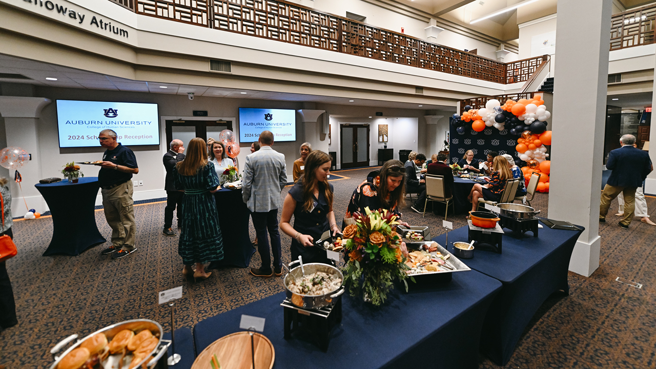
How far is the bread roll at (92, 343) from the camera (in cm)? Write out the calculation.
Opposite edges: (88, 349), (105, 335)
Actual size ≈ 6.8 cm
Size in pixels = √((105 - 88)² + (349 - 335)²) = 22 px
Focal length ≈ 290 px
Depth = focal length × actual size / size in pixels = 290 × 6.8 / 22 = 89.6 cm
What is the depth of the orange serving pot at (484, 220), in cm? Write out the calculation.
Opposite edges: (469, 215), (499, 219)
Actual size ≈ 22.6 cm
Size in pixels = √((499 - 469)² + (219 - 215)²) = 30 px
Depth = focal length × actual size / size in pixels = 290 × 22.6 / 30 = 218.5 cm
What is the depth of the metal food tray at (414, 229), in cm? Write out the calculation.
Opposite edges: (397, 231), (430, 231)
Actual size ≈ 23.9 cm
Size in pixels = 430 - 397 = 33 px
Depth = focal length × actual size / size in pixels = 290 × 23.9 / 33 = 210.0 cm
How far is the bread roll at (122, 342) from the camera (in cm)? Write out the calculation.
Opposite edges: (129, 329), (110, 353)
Actual size ≈ 9.6 cm
Size in pixels = √((129 - 110)² + (353 - 329)²) = 31 px
Depth = focal length × actual size / size in pixels = 290 × 9.6 / 31 = 89.8 cm
